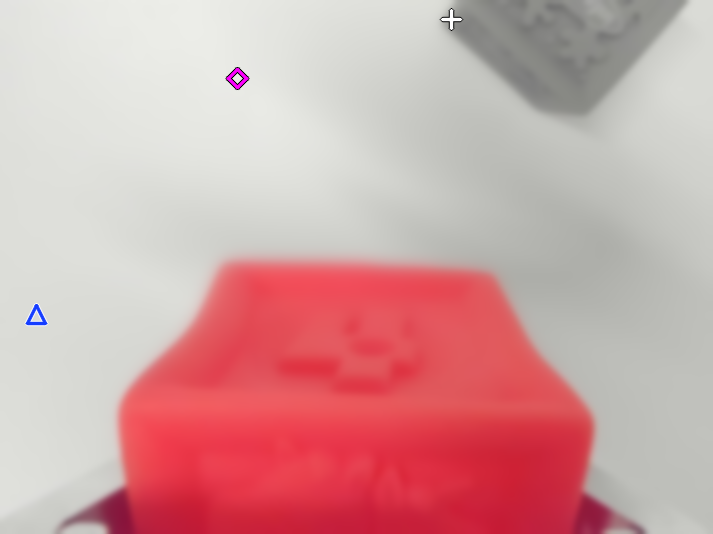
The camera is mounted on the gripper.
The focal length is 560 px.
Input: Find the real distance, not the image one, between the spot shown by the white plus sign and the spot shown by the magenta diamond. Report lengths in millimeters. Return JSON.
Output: {"value_mm": 88}
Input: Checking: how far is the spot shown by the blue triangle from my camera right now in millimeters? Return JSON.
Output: {"value_mm": 262}
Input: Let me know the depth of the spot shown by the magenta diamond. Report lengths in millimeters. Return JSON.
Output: {"value_mm": 232}
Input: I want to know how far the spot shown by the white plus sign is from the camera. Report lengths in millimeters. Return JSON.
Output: {"value_mm": 208}
